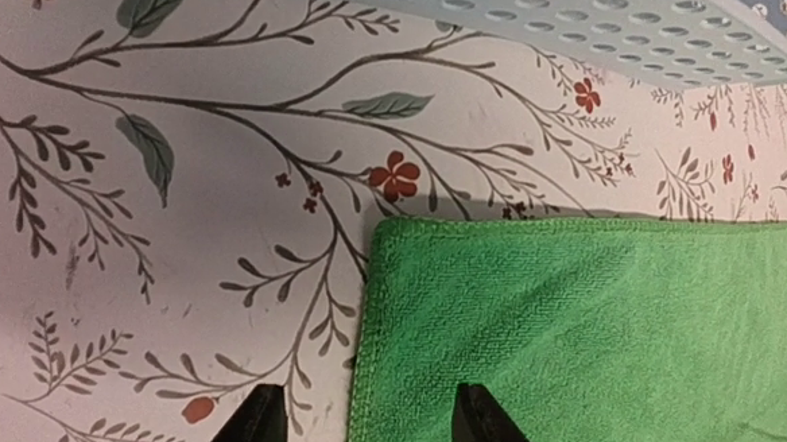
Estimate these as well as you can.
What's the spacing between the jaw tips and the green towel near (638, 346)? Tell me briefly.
The fingertips are 0.152 m from the green towel.
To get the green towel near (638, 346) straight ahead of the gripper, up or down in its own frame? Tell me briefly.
You'd move down.
